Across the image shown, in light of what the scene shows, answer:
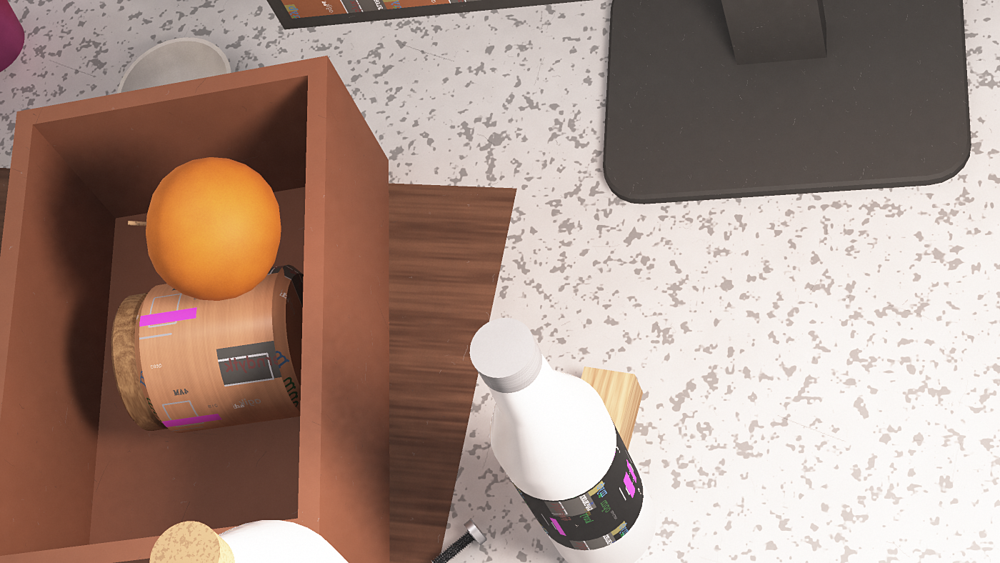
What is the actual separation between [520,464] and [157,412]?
26.8 centimetres

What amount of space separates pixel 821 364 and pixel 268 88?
361 mm

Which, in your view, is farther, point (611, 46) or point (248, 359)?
point (611, 46)

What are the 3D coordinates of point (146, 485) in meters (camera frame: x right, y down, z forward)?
(-0.214, 0.124, 1.097)

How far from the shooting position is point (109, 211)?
119.0cm

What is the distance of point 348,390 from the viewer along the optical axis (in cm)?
100.7

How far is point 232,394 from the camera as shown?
1.03 m

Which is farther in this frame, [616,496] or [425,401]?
[425,401]

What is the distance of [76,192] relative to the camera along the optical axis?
114.4 centimetres

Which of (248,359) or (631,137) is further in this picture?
(631,137)

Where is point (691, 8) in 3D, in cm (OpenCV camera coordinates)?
(12.2, -17.3, 115.0)

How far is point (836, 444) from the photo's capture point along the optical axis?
1.00 metres

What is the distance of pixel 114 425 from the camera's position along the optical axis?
1123 mm

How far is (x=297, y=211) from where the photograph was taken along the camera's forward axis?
3.816ft

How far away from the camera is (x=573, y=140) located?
3.736 ft

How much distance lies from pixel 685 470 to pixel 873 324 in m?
0.14

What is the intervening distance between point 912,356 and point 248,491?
0.40 metres
